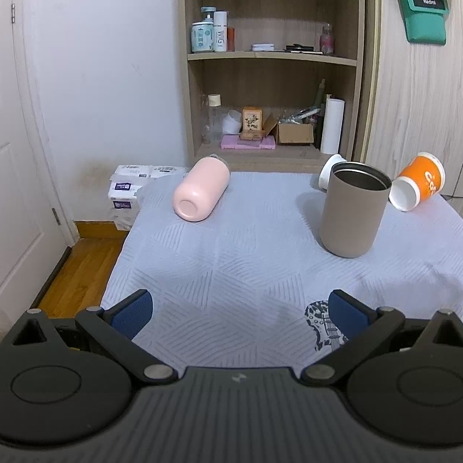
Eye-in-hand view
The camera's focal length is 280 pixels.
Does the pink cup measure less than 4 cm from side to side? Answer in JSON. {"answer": false}
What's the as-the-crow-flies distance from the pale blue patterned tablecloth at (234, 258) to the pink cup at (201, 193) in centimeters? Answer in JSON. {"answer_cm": 10.0}
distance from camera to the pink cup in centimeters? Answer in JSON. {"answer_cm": 36.3}
